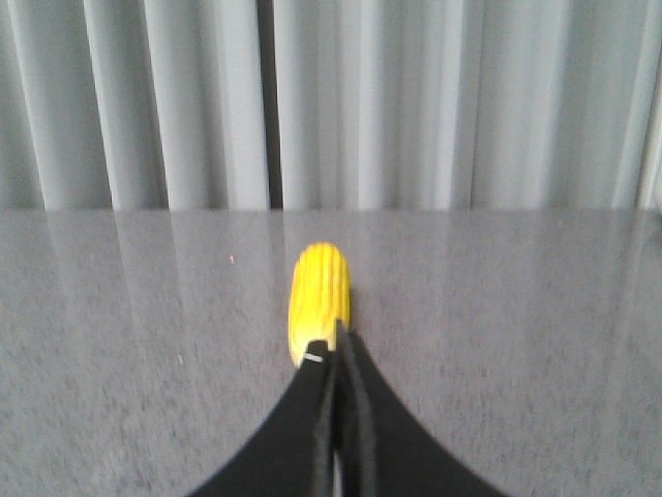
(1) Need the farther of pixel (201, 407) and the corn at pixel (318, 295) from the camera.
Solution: the corn at pixel (318, 295)
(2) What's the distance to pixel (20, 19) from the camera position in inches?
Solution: approx. 27.0 inches
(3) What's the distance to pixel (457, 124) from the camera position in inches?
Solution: approx. 27.5 inches
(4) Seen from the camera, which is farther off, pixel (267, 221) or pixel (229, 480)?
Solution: pixel (267, 221)
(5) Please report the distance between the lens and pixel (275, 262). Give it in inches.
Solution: approx. 22.3 inches
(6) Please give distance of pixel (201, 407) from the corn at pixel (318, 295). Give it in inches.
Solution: approx. 4.4 inches
